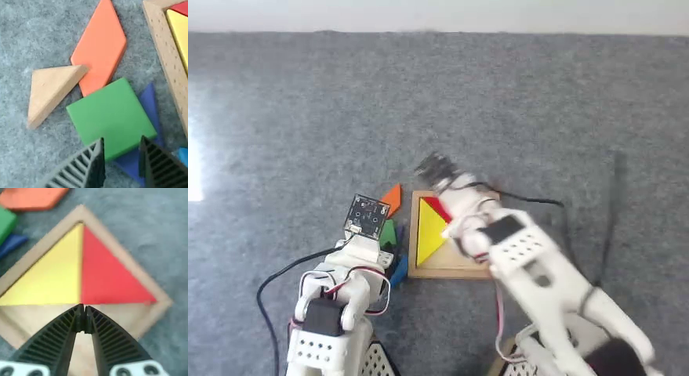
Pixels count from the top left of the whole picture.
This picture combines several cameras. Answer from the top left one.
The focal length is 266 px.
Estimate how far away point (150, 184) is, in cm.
10.2
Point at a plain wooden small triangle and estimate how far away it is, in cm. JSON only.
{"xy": [51, 91], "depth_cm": 15.2}
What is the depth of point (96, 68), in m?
0.15
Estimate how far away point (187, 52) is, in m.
0.15
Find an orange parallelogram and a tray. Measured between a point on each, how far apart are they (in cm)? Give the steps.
Orange parallelogram: at (99, 44), depth ≈ 15.7 cm
Tray: at (175, 71), depth ≈ 15.0 cm
Offset in the image plane ≈ 4.7 cm
Depth offset = 15.7 - 15.0 = 0.7 cm
Straight-line distance = √(offset in the image plane² + depth offset²) = √(4.7² + 0.7²) = 4.8 cm
